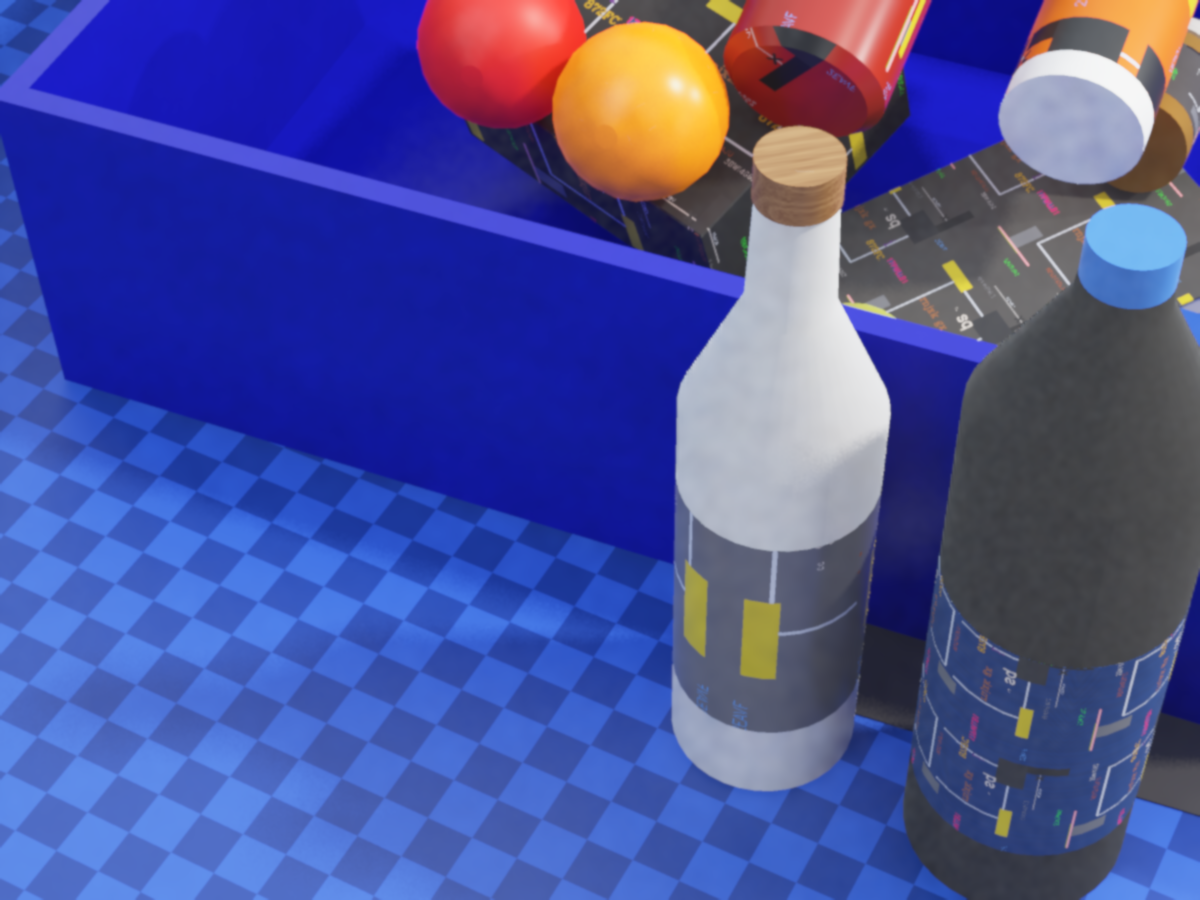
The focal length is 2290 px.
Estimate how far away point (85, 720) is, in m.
0.958
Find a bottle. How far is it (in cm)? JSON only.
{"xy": [777, 494], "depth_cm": 79.7}
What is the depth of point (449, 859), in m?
0.910
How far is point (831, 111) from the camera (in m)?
1.007
